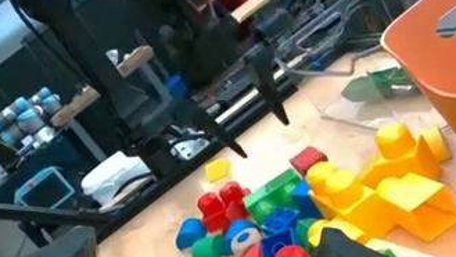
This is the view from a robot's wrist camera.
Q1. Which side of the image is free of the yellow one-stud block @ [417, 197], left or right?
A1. left

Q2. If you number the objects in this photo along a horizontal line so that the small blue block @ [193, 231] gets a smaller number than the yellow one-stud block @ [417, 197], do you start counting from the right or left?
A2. left

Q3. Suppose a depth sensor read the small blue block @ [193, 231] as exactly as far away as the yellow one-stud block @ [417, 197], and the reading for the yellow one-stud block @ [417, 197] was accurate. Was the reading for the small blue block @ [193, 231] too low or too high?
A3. too low

